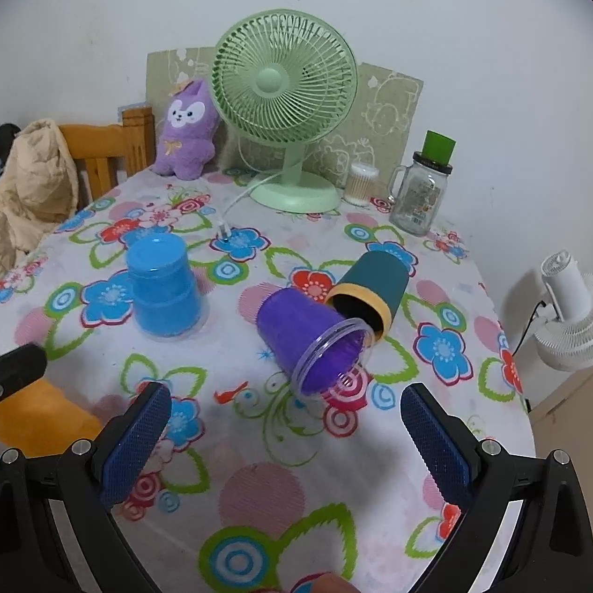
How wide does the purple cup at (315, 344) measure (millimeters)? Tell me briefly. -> About 58 millimeters across.
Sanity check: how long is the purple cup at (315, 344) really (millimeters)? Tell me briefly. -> Probably 88 millimeters.
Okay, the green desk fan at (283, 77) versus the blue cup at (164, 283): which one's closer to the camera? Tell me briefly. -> The blue cup is nearer.
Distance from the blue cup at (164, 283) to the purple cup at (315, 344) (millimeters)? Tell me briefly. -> Best guess: 125 millimeters.
